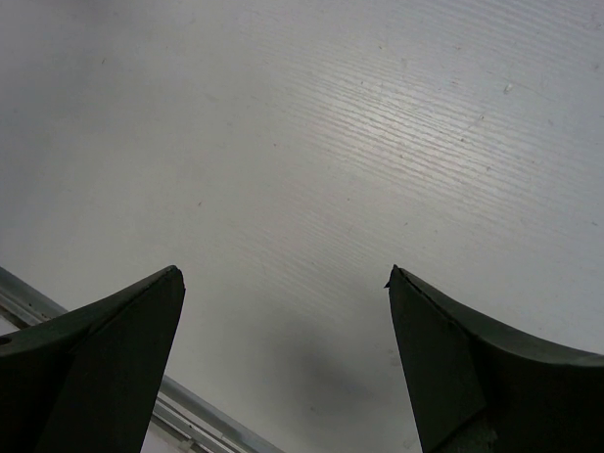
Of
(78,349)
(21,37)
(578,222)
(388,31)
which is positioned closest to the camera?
(78,349)

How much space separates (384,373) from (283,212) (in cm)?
12.8

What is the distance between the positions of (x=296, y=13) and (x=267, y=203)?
133 millimetres

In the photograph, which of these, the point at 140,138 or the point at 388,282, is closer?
the point at 388,282

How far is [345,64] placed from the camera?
0.257 metres

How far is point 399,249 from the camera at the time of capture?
24.9 cm

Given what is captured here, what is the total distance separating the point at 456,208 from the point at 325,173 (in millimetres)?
87

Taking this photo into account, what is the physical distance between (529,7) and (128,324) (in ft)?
0.892

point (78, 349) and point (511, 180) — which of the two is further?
point (511, 180)

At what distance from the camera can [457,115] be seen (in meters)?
0.239

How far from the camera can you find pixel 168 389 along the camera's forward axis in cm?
29.5

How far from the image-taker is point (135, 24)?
0.980ft

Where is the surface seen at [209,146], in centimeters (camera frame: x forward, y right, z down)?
(28.3, -6.8, -5.9)

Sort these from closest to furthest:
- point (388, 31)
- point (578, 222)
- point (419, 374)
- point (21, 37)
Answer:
1. point (419, 374)
2. point (578, 222)
3. point (388, 31)
4. point (21, 37)

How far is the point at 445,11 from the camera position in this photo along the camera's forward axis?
0.790 feet

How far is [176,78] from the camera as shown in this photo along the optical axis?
0.290 metres

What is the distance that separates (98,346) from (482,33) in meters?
0.261

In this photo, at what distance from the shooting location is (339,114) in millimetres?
258

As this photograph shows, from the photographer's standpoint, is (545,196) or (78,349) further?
(545,196)

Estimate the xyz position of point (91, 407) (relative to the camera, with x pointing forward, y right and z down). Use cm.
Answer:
(8.4, -4.7, 4.1)

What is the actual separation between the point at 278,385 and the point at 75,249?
0.659 feet

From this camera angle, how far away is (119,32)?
0.303 meters

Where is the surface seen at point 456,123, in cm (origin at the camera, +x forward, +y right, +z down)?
(24.0, 9.7, -6.4)
